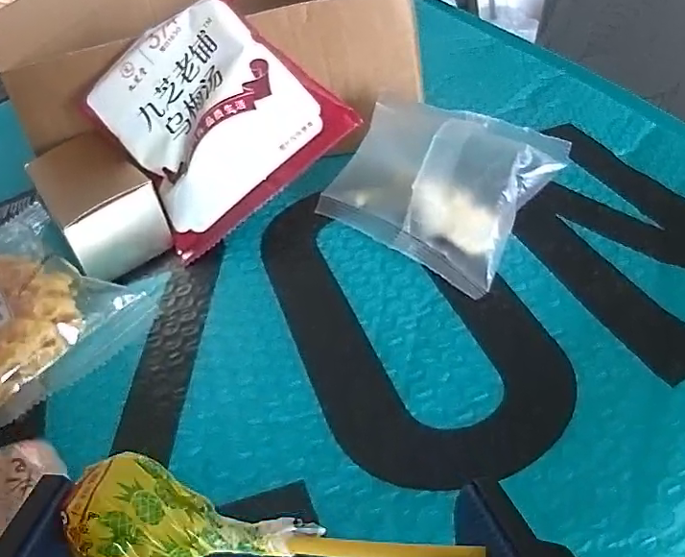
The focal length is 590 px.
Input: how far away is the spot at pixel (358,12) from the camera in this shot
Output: It's about 258 millimeters away.
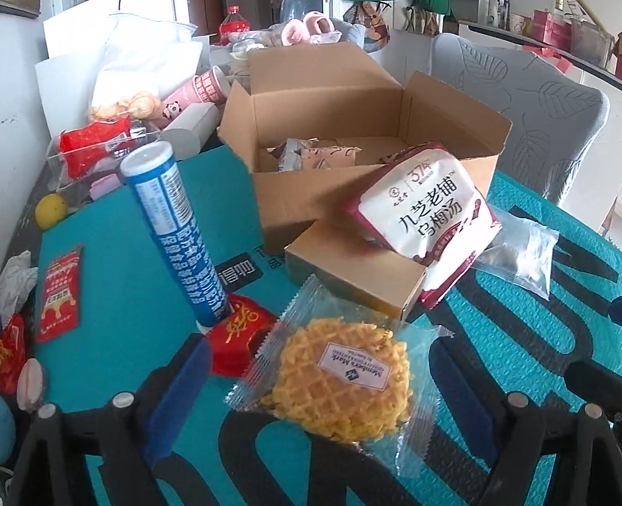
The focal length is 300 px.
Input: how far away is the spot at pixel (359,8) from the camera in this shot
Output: It's about 1549 millimeters away.
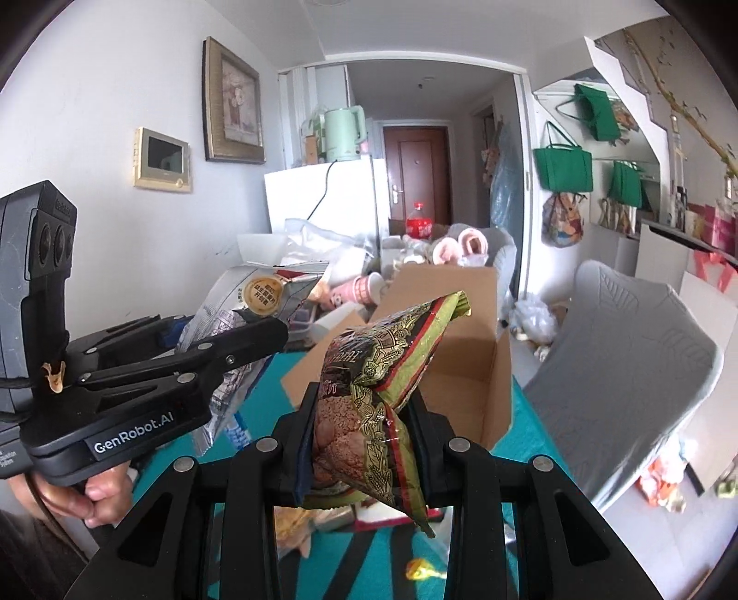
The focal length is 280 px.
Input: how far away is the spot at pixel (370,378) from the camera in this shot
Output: It's about 86 millimeters away.
